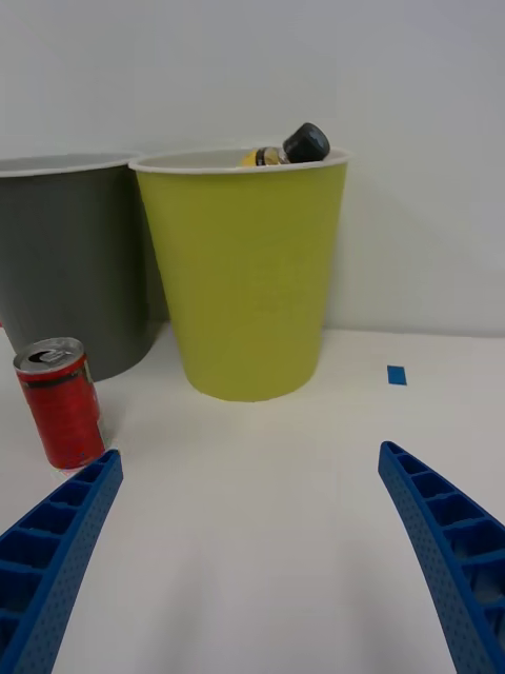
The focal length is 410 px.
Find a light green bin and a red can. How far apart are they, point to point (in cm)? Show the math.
Light green bin: pixel (247, 274), depth ≈ 35.2 cm
Red can: pixel (61, 401), depth ≈ 31.8 cm
Difference in the image plane ≈ 17.7 cm
Depth difference = 35.2 - 31.8 = 3.4 cm
Total distance = √(difference in the image plane² + depth difference²) = √(17.7² + 3.4²) = 18.0 cm
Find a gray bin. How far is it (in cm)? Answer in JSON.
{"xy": [65, 263], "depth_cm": 39.2}
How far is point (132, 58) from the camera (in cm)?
45.4
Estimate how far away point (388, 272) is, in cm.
52.1
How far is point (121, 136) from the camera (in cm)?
49.7
